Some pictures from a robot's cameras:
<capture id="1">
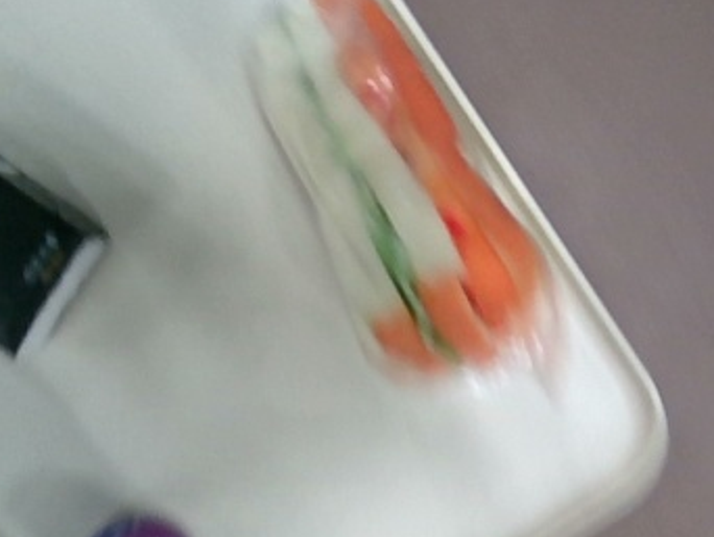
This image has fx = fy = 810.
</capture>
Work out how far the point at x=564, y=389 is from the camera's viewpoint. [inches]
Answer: ~12.1 inches.
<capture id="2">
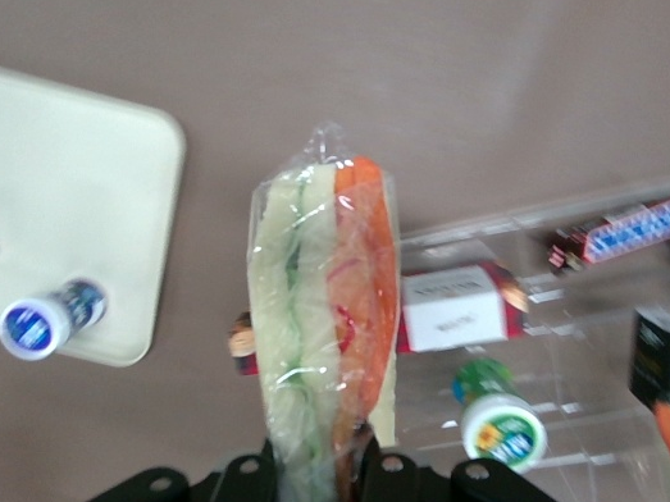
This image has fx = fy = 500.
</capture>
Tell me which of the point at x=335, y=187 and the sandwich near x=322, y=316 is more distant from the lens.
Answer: The point at x=335, y=187.
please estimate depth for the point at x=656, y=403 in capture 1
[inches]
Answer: ~12.0 inches.
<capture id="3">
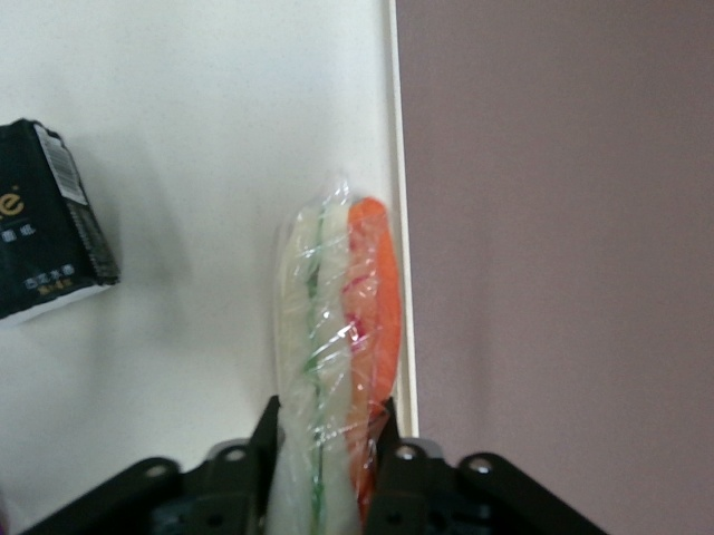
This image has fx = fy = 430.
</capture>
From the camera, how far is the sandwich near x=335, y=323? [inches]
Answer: ~5.7 inches.
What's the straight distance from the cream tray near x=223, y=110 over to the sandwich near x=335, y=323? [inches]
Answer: ~5.1 inches.
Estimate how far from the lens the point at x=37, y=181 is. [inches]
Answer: ~6.6 inches.
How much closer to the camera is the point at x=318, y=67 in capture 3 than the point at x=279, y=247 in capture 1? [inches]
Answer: 3.6 inches.
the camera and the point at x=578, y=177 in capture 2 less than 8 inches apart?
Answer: No.
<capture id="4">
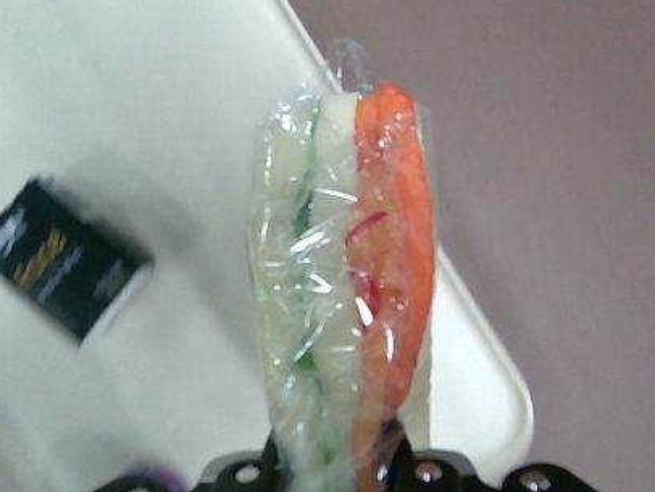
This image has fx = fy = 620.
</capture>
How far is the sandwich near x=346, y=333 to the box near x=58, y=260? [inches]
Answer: ~9.0 inches.
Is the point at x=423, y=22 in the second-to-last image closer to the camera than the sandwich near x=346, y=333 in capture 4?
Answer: No.
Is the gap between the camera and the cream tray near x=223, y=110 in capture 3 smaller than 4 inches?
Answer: No.
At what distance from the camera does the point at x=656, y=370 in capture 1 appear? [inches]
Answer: ~12.0 inches.
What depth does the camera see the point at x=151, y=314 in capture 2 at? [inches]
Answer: ~20.6 inches.
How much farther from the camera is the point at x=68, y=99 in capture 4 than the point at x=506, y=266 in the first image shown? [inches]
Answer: 2.5 inches.
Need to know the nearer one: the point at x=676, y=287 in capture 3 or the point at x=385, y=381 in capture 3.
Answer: The point at x=385, y=381 in capture 3.
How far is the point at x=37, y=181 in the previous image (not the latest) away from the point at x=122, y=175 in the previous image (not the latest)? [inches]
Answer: ~1.5 inches.
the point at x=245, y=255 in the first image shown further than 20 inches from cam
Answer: No.
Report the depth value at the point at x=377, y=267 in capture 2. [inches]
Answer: ~6.2 inches.
